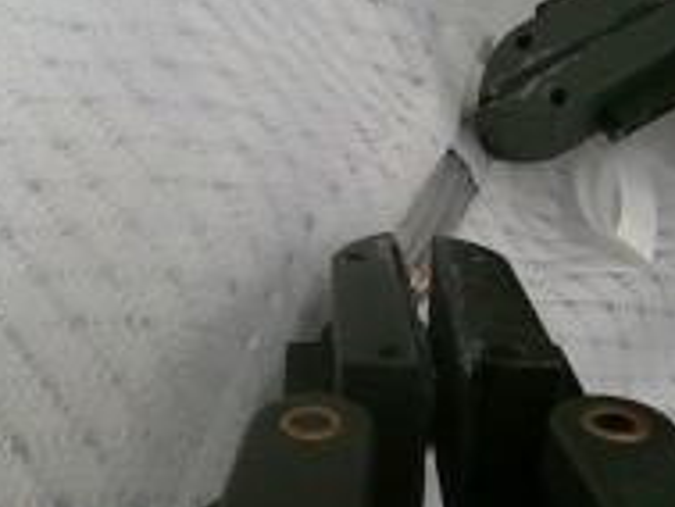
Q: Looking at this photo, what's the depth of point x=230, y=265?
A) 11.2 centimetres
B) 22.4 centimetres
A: A
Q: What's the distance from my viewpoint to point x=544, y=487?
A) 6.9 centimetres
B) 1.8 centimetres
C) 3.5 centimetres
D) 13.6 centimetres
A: A
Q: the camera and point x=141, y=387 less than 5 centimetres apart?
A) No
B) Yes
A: A
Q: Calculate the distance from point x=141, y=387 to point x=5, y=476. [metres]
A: 0.019 metres
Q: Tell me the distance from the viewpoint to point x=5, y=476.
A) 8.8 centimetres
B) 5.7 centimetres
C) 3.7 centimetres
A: A
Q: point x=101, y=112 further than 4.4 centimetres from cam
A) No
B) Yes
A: B
